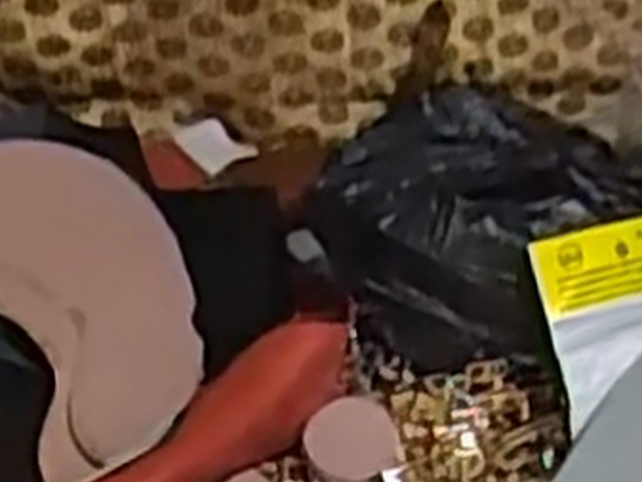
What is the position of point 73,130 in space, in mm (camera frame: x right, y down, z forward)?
(-114, -51, 672)

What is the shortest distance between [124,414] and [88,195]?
0.353 feet

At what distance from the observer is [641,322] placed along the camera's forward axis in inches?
22.51

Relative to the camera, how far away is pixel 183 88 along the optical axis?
71.2cm

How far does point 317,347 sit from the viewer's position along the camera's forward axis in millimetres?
534

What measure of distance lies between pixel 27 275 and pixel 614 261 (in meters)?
0.232

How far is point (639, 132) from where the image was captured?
2.314 feet

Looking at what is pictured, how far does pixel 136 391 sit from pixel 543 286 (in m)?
0.162

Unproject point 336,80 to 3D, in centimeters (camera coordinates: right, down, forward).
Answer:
(0.7, -7.7, 71.2)

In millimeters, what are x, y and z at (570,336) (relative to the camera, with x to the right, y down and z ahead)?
(94, 36, 557)

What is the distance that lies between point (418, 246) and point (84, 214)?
146 mm

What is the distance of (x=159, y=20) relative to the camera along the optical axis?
0.667 metres

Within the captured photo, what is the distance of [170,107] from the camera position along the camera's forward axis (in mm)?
723

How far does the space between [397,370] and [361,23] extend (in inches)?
7.26

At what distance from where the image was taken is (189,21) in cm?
67.1

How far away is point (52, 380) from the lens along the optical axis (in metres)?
0.559

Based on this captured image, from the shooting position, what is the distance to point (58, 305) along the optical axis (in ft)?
1.918

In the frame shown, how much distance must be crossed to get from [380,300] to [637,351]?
0.100m
